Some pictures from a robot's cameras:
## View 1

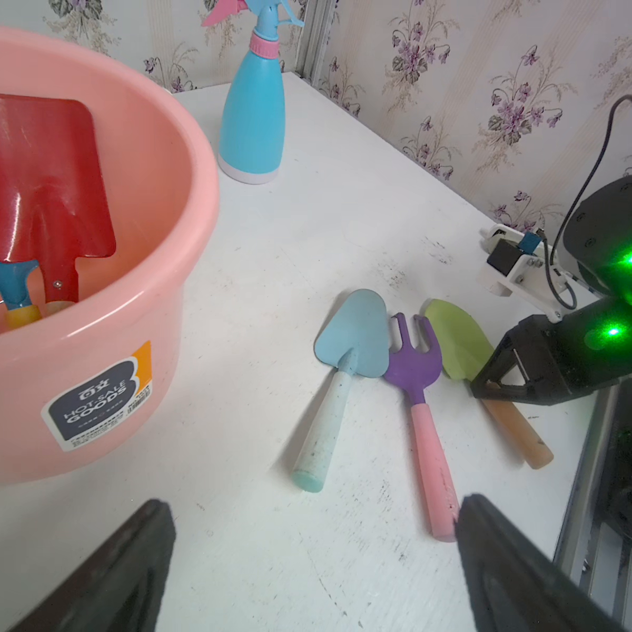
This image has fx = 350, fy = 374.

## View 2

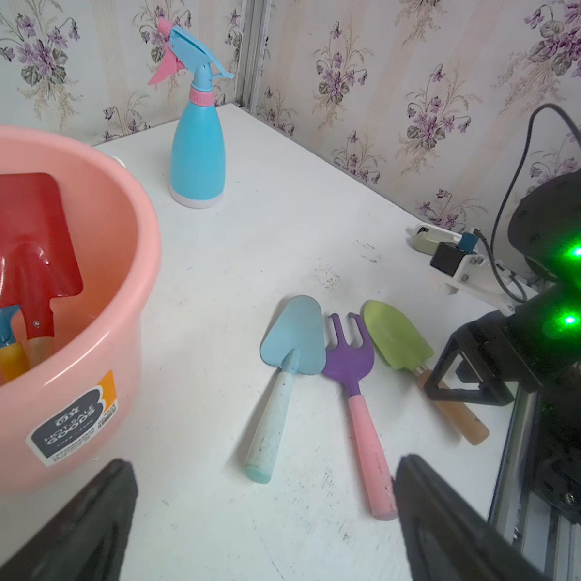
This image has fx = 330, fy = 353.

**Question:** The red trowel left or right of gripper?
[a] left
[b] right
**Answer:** a

